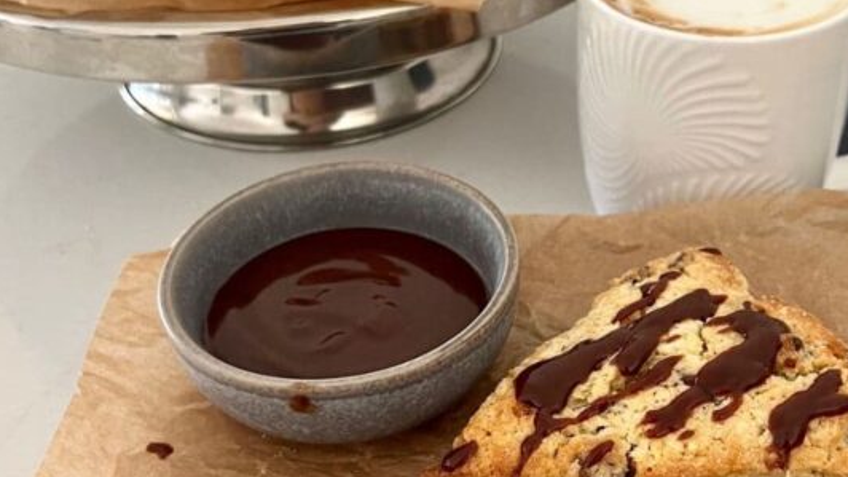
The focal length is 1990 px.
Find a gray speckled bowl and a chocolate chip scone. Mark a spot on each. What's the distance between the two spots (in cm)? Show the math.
Gray speckled bowl: pixel (341, 211), depth ~ 53.7 cm
Chocolate chip scone: pixel (679, 415), depth ~ 48.4 cm
Offset across the image ~ 10.2 cm
Depth offset = 53.7 - 48.4 = 5.3 cm
Straight-line distance = sqrt(offset across the image**2 + depth offset**2) = sqrt(10.2**2 + 5.3**2) = 11.5 cm
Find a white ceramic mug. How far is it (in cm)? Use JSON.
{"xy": [737, 101], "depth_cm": 54.7}
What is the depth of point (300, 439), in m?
0.494
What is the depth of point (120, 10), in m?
0.591
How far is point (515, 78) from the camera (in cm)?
68.1
